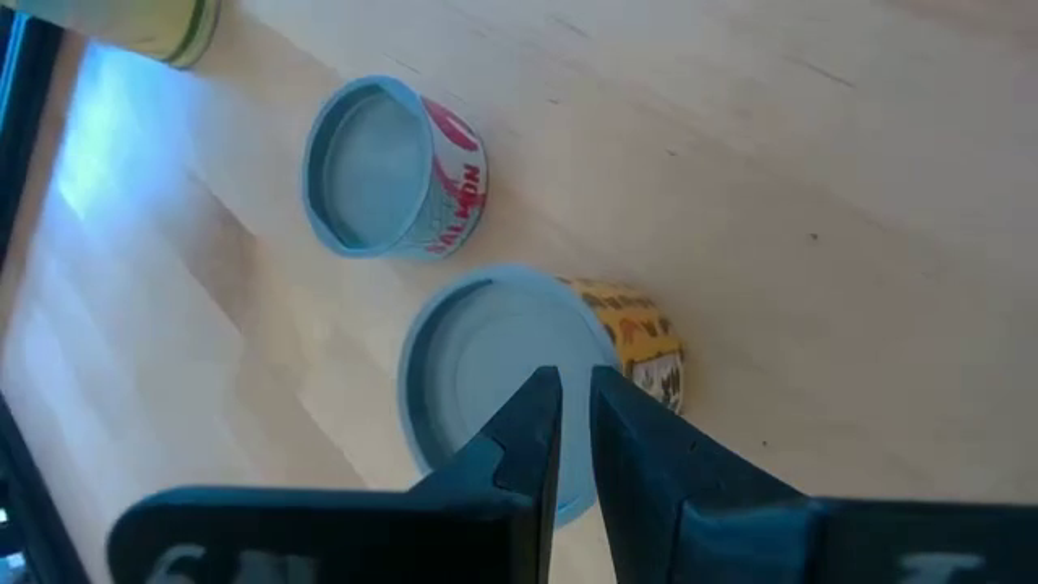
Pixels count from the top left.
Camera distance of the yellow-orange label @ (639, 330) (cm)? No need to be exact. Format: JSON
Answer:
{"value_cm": 14}
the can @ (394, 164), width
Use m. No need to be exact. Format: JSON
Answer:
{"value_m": 0.07}
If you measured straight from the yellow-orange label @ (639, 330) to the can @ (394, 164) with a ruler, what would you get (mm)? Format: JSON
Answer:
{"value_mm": 108}
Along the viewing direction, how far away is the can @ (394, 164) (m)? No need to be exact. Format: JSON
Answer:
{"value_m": 0.19}
